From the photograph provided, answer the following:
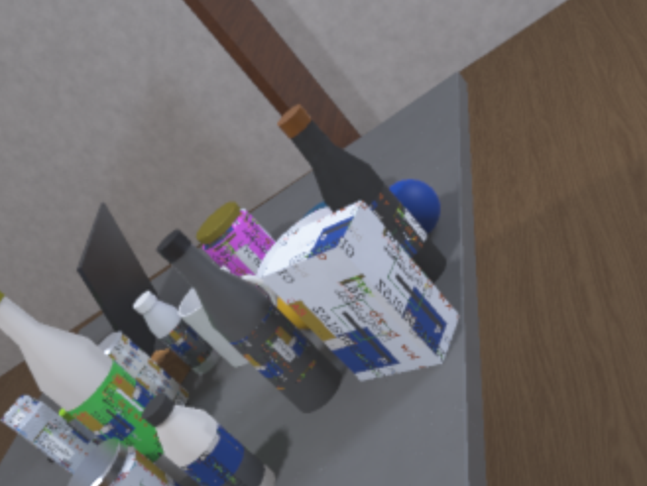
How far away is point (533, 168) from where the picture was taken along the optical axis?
2317 mm

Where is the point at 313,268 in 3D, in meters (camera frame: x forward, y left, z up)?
(0.665, 0.009, -0.023)

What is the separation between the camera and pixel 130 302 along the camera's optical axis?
1.238 metres

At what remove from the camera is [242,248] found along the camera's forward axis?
3.618ft

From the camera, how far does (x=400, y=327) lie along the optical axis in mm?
677

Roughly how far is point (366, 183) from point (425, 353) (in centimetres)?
18.3

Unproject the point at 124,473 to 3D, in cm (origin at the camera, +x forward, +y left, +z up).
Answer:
(73.9, 20.1, -23.2)

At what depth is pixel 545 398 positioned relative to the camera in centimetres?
156.1

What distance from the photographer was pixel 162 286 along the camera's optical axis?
1.491 m

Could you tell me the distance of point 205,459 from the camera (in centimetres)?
68.0

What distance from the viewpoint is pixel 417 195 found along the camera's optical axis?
863 mm

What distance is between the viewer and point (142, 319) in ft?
4.129

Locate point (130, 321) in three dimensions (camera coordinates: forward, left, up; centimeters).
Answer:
(118.5, 30.7, -12.5)
